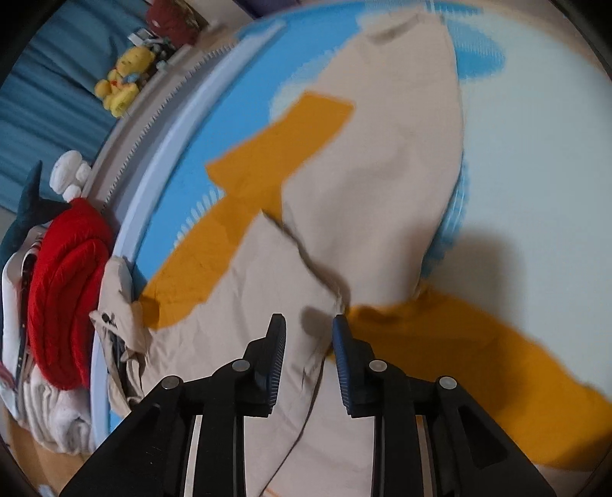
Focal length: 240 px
I want to know how far the point at <304, 158> is from the camera. Round it.

0.19 m.

Tell me whether the point at <429, 92> is closer to the camera than the point at <114, 305>.

Yes.

What's the z-distance of the point at <181, 102> from the camera? Round it.

0.60 m.

what depth is the point at <282, 125> at
Round it.

0.24 m.

